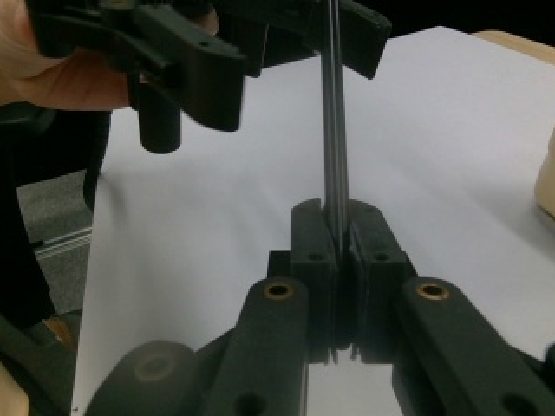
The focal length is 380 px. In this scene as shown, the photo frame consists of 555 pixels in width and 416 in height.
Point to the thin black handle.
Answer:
(332, 130)

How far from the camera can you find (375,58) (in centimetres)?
15.9

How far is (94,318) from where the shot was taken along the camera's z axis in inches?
9.17

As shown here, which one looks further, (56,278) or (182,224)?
(56,278)

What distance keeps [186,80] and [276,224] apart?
179mm

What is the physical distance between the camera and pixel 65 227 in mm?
1522

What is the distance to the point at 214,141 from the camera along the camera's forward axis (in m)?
0.38

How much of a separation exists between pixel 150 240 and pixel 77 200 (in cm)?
158.1

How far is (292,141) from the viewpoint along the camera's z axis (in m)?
0.36

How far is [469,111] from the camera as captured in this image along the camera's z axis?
35.3 centimetres

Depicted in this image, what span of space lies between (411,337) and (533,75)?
44.8 centimetres

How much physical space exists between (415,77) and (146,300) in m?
0.37

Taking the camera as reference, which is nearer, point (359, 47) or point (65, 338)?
point (359, 47)

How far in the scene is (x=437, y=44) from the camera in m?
0.50

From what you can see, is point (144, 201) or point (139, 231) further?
point (144, 201)

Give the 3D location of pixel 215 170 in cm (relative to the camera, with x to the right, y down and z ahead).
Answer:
(-5.4, -3.3, 33.9)

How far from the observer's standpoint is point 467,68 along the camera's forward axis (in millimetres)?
427

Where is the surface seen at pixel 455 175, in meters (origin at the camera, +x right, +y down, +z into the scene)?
(0.138, -0.025, 0.284)
